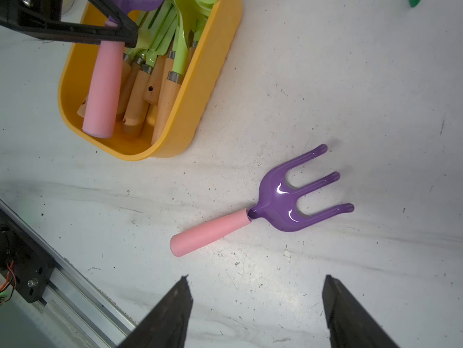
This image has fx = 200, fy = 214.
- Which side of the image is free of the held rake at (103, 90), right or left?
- right
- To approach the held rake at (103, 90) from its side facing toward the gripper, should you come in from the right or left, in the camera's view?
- right
